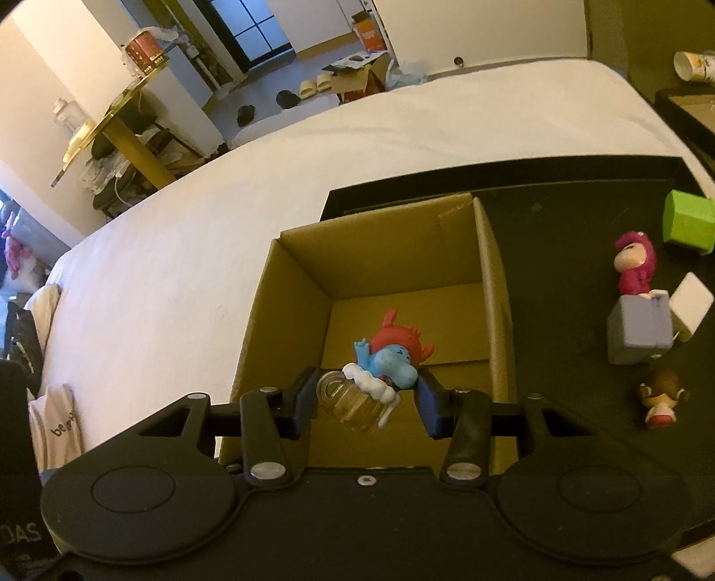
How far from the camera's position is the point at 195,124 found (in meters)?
1.355

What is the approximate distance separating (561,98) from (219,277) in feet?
1.607

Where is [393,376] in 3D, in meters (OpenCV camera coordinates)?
(0.009, 0.029, 0.120)

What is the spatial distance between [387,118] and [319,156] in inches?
4.27

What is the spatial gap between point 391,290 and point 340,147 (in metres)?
0.259

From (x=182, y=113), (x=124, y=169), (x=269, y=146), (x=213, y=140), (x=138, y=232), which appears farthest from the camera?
(x=213, y=140)

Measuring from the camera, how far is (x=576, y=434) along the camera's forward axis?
0.066 m

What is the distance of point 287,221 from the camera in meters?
0.383

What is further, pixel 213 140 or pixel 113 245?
pixel 213 140

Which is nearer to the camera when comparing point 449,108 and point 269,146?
point 449,108

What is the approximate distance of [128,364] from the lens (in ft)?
1.256

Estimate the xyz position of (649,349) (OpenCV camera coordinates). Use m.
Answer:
(0.173, 0.033, 0.149)

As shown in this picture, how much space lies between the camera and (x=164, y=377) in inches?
13.23

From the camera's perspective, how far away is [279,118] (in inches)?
56.79

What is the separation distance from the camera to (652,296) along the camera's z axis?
15.7cm

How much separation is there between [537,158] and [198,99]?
2698 mm

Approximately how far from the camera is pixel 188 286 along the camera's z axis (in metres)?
0.400

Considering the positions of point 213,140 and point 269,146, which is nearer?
point 269,146

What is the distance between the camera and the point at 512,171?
274 mm

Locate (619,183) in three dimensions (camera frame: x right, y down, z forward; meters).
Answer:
(0.243, -0.107, 0.241)

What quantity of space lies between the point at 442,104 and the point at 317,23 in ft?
6.854

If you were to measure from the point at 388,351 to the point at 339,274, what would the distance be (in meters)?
0.132

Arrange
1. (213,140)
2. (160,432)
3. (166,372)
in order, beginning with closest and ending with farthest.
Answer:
1. (160,432)
2. (166,372)
3. (213,140)
